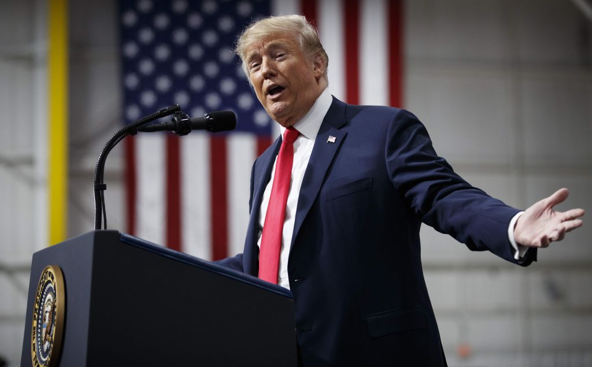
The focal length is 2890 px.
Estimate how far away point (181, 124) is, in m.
6.84
